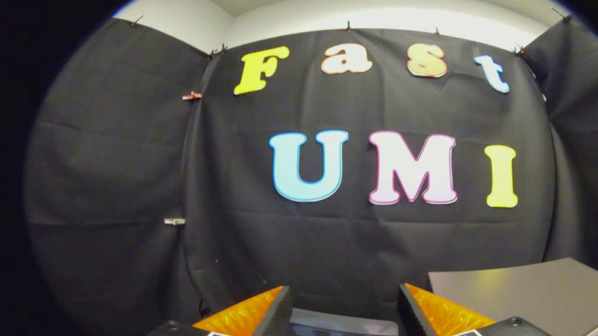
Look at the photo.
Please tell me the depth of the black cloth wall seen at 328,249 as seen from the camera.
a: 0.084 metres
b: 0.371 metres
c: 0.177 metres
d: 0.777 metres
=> d
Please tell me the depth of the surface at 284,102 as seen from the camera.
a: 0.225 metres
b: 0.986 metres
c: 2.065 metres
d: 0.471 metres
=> b
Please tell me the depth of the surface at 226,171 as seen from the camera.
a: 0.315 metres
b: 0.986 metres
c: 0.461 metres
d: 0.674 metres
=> b
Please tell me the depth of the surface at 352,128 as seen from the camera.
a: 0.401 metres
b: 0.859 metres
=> b
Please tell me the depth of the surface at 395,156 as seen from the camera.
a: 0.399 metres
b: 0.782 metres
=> b
